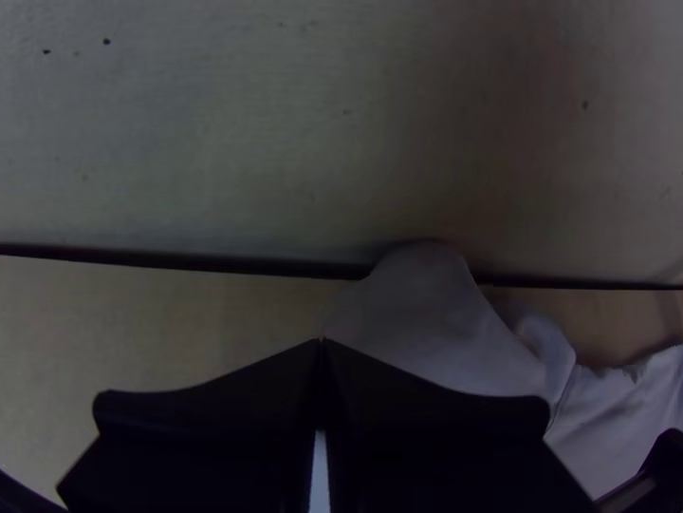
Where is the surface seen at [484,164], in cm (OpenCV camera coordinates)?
(6.9, -4.4, 14.4)

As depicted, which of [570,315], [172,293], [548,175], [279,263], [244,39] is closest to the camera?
[244,39]

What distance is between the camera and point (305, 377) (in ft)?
0.225

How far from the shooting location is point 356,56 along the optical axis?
0.095m

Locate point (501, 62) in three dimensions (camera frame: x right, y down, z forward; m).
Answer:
(0.060, -0.071, 0.095)

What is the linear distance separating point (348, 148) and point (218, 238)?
101 millimetres

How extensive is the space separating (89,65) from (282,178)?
10.1cm

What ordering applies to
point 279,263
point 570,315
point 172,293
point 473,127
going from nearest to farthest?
point 473,127
point 172,293
point 279,263
point 570,315

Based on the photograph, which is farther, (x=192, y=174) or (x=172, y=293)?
(x=172, y=293)

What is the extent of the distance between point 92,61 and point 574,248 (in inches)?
12.54

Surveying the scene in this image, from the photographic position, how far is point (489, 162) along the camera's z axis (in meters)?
0.142

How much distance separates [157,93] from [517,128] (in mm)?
148

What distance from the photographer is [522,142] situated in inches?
5.10

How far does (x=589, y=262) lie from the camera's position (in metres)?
0.242

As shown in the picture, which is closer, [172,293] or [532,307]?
[172,293]

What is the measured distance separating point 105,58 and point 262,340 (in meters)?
0.157

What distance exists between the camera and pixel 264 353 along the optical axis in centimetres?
17.0

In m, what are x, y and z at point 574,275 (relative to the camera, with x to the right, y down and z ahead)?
(0.228, 0.017, 0.261)

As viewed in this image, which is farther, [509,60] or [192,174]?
[192,174]

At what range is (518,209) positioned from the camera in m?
0.174

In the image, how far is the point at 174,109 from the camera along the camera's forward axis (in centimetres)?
10.6

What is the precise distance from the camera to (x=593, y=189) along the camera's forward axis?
155mm

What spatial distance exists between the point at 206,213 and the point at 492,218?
0.164 meters
